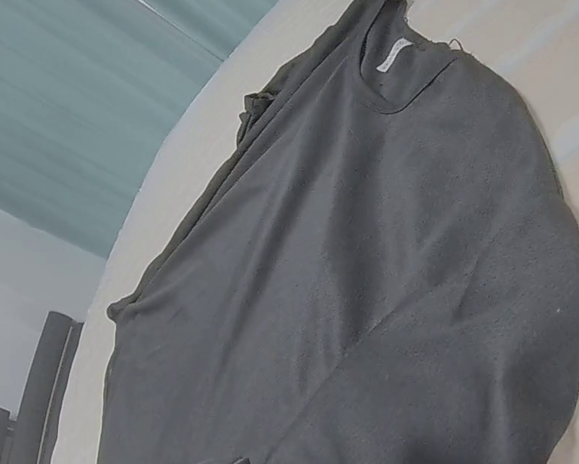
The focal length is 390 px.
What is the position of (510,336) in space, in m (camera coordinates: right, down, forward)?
(0.068, 0.033, 0.106)

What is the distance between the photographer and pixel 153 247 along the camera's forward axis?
692 millimetres

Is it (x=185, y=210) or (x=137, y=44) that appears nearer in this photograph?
(x=185, y=210)

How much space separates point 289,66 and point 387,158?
0.959ft

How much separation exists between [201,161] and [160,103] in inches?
56.89

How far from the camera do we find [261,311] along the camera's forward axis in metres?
0.260

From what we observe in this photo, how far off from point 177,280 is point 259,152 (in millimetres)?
169

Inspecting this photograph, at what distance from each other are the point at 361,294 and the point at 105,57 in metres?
2.012

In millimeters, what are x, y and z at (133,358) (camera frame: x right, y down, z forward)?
(-204, 153, 489)

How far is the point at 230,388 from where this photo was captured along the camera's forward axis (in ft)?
0.843

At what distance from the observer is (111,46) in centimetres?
172.8

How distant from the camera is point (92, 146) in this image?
2.127m

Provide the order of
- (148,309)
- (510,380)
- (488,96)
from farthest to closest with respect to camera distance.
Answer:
(148,309) → (488,96) → (510,380)

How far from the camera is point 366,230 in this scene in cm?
20.3

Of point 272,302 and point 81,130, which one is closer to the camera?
point 272,302

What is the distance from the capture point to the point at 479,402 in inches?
4.13

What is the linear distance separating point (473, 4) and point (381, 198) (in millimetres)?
168

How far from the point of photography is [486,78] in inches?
7.11

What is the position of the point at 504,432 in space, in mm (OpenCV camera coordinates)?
(60, 60, 93)

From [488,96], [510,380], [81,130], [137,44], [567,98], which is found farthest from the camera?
[81,130]

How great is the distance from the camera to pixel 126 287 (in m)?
0.758

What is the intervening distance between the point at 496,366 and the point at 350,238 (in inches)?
4.60

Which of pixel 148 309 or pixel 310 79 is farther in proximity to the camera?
pixel 148 309
